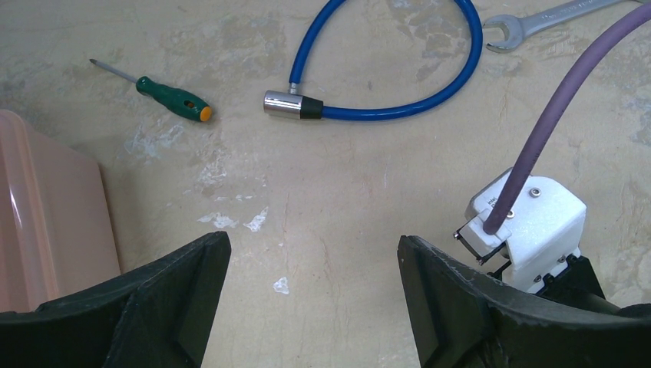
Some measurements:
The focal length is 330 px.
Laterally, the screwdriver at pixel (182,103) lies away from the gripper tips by 14 centimetres to the left.
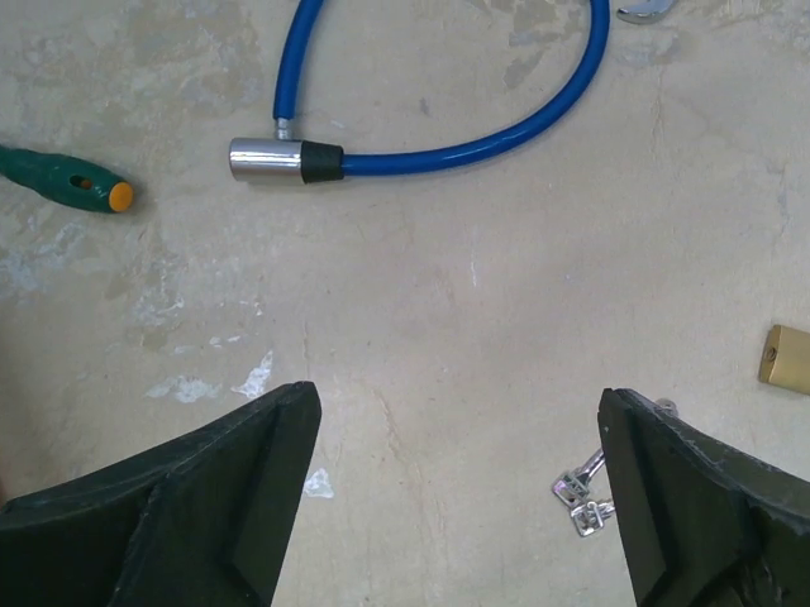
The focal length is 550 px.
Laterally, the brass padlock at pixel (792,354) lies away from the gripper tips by 19 centimetres to the right.
